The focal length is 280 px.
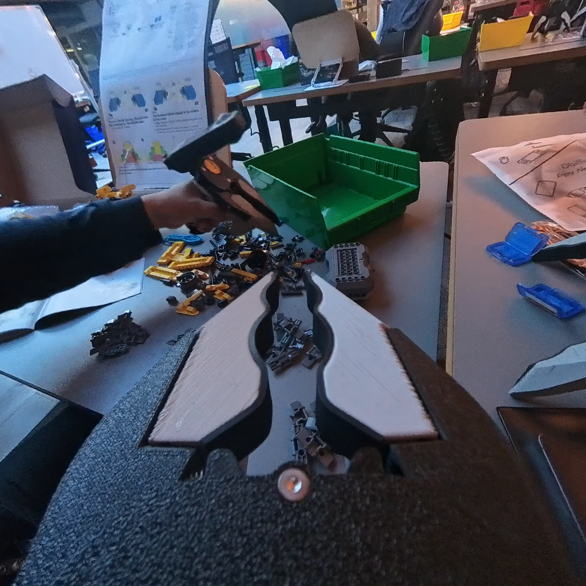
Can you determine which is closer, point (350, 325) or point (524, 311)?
point (350, 325)

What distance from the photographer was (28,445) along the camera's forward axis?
0.426 metres

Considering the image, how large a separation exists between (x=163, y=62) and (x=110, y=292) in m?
0.482

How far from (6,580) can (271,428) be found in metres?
0.300

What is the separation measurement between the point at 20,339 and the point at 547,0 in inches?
160.70

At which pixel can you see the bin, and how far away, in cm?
(330,187), 68.4 cm

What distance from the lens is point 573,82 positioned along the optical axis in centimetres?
129.7

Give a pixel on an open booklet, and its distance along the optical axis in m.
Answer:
[87,296], 0.514 m

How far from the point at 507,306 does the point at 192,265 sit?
46.5 centimetres

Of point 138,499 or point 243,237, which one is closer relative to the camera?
point 138,499

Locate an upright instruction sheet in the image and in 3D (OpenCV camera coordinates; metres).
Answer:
(153,78), at (-0.292, -0.445, 0.613)

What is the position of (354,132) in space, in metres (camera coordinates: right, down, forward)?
(0.538, -1.381, 2.495)

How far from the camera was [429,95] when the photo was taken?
1688 millimetres

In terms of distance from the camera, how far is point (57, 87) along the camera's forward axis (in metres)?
0.643

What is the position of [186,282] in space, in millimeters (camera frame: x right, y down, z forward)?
(-178, -15, 474)

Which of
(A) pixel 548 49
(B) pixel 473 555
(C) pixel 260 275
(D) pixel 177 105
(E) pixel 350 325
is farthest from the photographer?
(A) pixel 548 49

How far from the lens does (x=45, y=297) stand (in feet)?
1.314

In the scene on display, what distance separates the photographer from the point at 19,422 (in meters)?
1.136

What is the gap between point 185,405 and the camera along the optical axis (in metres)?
0.069

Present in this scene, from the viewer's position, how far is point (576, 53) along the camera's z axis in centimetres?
117.6
